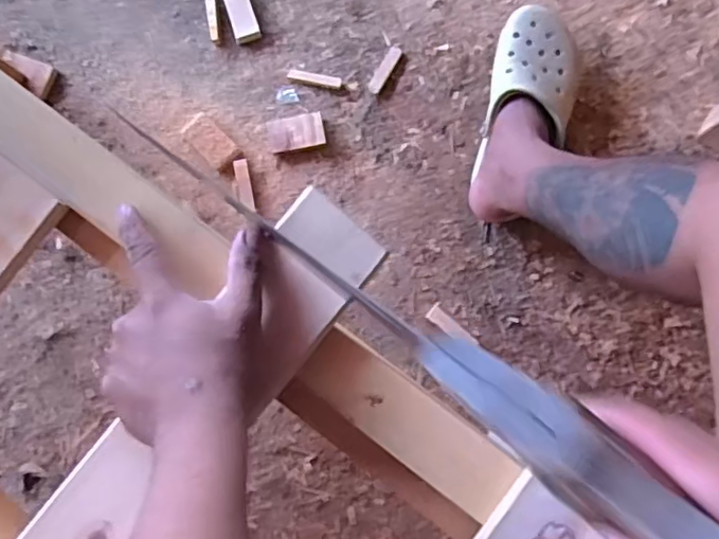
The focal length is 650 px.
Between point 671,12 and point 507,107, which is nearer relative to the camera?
point 507,107

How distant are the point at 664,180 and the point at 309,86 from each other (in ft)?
1.767

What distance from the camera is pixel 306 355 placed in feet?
1.496

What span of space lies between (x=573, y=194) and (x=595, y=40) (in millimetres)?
404

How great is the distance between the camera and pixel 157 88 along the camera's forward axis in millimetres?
943

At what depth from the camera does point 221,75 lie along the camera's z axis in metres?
0.922

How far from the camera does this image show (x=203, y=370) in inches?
16.15

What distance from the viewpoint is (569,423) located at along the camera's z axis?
9.15 inches

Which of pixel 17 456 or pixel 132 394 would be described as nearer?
pixel 132 394

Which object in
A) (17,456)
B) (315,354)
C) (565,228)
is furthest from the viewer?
(17,456)

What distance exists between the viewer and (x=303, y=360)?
45.6 centimetres

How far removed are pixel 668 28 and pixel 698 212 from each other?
1.874 feet

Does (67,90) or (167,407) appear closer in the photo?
(167,407)

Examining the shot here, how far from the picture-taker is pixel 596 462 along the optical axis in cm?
22.4

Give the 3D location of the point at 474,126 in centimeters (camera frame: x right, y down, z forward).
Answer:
(15.9, -19.7, 89.0)

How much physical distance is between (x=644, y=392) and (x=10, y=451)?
2.791 feet

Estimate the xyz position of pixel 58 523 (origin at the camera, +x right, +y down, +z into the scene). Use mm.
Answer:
(-208, 176, 457)

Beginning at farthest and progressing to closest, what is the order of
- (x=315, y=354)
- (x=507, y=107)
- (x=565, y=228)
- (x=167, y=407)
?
(x=507, y=107), (x=565, y=228), (x=315, y=354), (x=167, y=407)

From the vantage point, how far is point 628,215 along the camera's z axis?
1.740 ft

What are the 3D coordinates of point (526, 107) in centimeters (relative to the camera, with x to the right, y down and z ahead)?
(20.2, -19.5, 77.9)

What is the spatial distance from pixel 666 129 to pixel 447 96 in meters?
0.300

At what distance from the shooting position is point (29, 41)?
0.966m

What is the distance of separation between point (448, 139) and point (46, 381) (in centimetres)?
64.4
